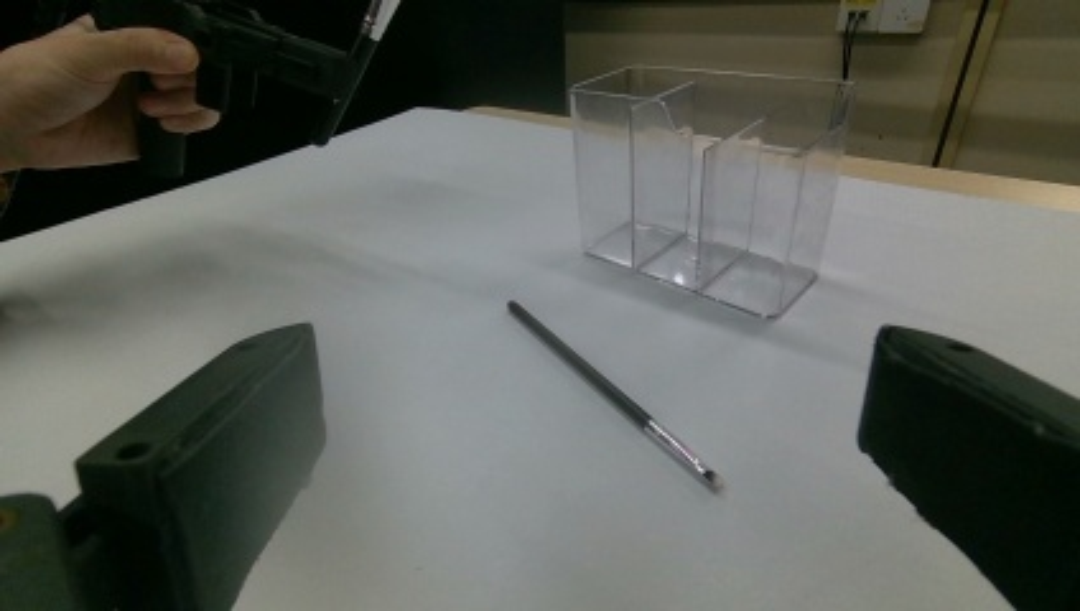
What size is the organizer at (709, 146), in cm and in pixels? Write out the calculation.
Physical size ≈ 12.9 cm
Edge pixels: (579, 181), (831, 201)
Size in pixels = √((831 - 579)² + (201 - 181)²) = 253 px
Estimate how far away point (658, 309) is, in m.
0.290
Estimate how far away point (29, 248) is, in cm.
44.6
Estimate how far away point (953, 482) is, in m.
0.075
